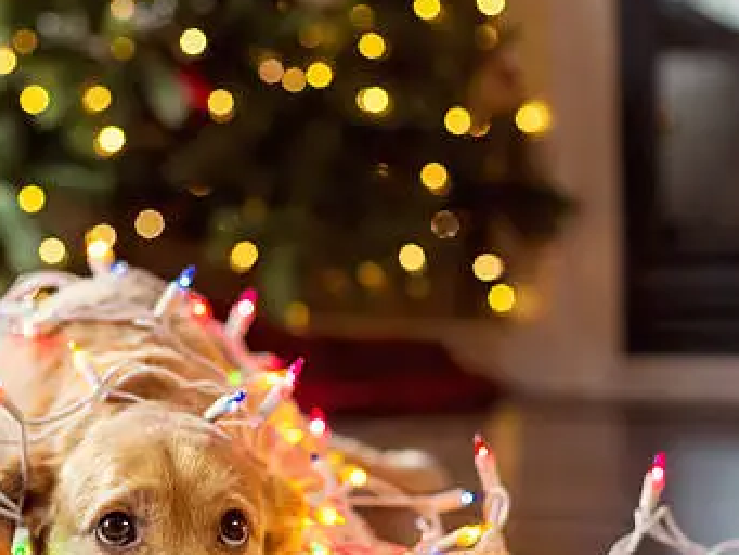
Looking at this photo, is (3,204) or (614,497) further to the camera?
(3,204)

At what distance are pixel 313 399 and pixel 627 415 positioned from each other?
663 mm

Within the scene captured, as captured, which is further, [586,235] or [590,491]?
[586,235]

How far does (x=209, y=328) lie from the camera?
6.69ft

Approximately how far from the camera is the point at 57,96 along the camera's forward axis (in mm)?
3841

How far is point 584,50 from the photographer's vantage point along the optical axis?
4.73 m

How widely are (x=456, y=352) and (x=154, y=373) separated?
322 cm

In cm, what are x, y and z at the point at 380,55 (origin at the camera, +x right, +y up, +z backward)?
(2, 49, -422)

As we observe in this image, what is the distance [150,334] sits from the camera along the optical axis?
6.09 ft

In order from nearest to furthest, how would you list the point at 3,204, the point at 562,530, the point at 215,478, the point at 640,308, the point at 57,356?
the point at 215,478 < the point at 57,356 < the point at 562,530 < the point at 3,204 < the point at 640,308

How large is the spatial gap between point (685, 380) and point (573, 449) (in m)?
1.35

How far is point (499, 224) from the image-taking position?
4.59 metres

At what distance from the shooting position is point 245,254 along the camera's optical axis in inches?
157

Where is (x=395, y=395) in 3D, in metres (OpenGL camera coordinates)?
(0.06, -0.26, -4.13)

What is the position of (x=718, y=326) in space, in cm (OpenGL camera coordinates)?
(83, -12, -453)

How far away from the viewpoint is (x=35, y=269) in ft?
12.5

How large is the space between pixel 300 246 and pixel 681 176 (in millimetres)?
1164

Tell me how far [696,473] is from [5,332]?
4.22 feet

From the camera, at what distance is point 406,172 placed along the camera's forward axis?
14.1 feet

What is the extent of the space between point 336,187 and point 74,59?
0.63 meters

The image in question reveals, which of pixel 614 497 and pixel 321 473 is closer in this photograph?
pixel 321 473

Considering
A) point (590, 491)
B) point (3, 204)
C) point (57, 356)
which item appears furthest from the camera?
point (3, 204)

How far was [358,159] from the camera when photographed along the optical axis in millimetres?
4199
